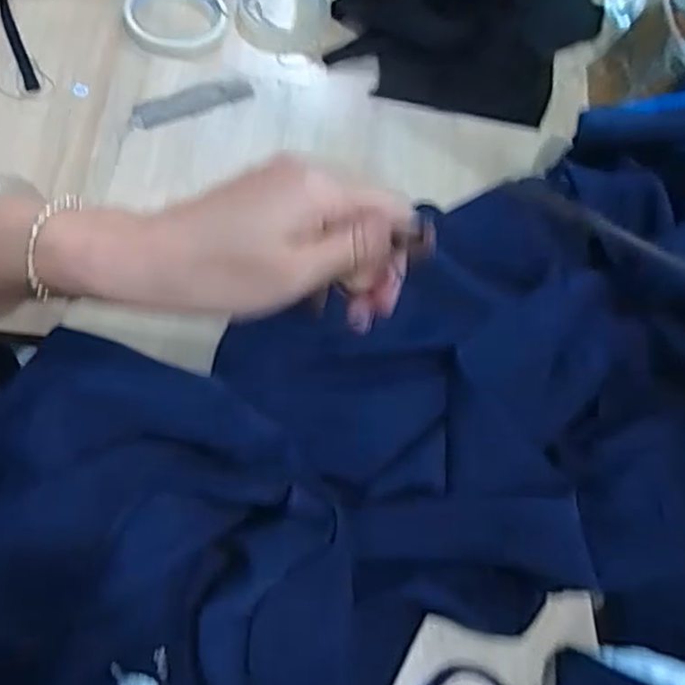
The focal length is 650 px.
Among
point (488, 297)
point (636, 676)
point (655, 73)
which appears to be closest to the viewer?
point (636, 676)

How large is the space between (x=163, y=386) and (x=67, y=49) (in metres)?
0.349

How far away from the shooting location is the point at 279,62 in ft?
1.850

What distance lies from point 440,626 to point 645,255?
0.233 m

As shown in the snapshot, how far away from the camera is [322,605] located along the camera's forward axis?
328 mm

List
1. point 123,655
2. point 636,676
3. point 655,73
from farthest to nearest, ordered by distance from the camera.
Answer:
point 655,73 → point 636,676 → point 123,655

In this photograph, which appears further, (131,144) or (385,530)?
(131,144)

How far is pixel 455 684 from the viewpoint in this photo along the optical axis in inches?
14.85

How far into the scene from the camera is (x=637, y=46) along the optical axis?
0.609m

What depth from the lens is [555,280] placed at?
0.424 m

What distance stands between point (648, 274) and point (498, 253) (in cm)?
7.9

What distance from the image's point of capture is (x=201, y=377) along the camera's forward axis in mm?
355

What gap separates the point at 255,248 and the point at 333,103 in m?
0.321

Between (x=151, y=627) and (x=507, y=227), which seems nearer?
(x=151, y=627)

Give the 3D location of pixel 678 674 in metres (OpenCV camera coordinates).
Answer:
(0.142, 0.142, 0.358)

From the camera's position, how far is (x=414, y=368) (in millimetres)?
390

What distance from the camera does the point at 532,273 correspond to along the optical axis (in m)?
0.426

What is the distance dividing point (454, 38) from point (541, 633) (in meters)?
0.477

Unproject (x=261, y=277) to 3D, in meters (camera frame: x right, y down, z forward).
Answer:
(-0.033, -0.027, 0.258)

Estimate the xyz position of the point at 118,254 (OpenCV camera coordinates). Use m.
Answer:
(-0.092, -0.036, 0.253)

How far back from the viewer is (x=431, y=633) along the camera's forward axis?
0.379 meters

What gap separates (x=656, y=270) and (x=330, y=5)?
377 mm
